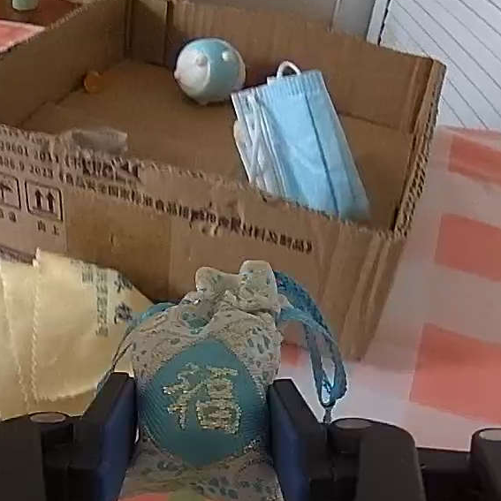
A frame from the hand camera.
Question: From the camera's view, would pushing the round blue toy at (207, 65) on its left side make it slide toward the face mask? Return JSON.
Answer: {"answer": "yes"}

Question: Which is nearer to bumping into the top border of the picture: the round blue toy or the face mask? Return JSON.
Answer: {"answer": "the round blue toy"}

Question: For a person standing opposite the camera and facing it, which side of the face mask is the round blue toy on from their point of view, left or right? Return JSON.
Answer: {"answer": "right"}

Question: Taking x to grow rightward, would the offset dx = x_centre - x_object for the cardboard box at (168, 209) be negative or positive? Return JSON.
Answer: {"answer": "positive"}

